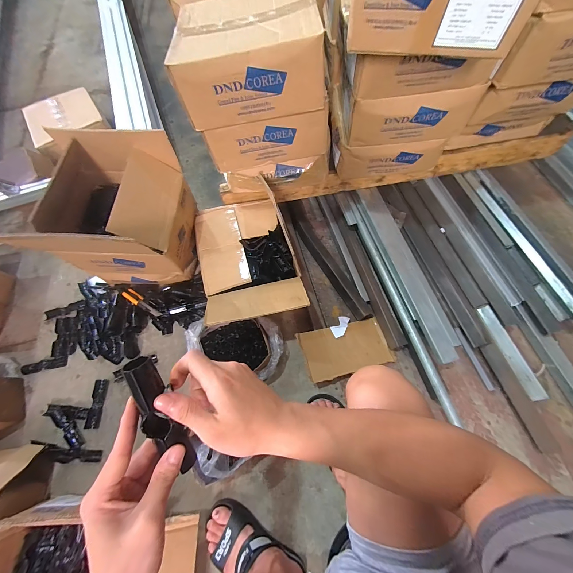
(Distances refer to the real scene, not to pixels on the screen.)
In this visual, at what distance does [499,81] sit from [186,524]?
122.8cm

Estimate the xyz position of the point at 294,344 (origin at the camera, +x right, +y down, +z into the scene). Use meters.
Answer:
(0.025, 0.180, 0.802)

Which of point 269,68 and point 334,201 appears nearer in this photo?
point 269,68

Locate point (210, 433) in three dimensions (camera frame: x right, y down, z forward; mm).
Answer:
(-71, 138, 243)

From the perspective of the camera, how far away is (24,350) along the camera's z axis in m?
0.80

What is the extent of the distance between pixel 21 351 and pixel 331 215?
3.650ft

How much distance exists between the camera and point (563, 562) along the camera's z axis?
0.17 meters

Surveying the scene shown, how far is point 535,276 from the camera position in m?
0.79

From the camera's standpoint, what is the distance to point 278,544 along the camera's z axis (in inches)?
22.80

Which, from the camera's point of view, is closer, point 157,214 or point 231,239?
point 157,214

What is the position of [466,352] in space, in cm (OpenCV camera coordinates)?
(53.6, 19.4, 77.4)

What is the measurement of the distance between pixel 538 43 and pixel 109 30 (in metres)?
1.75

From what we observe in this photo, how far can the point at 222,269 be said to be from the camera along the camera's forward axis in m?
0.77

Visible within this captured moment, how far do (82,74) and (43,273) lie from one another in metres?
1.09

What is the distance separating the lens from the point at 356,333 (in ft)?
2.57

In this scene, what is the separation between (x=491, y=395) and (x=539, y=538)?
0.68m

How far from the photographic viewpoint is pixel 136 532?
0.22 meters

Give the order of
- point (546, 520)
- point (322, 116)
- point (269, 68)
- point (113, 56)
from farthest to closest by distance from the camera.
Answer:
point (113, 56), point (322, 116), point (269, 68), point (546, 520)

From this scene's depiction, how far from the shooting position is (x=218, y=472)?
0.58 m

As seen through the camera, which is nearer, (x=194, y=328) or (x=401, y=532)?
(x=401, y=532)

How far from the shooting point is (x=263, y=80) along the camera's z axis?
51.6 centimetres

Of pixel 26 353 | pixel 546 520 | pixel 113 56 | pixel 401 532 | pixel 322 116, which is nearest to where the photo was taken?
pixel 546 520

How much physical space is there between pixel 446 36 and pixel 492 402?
0.86 meters
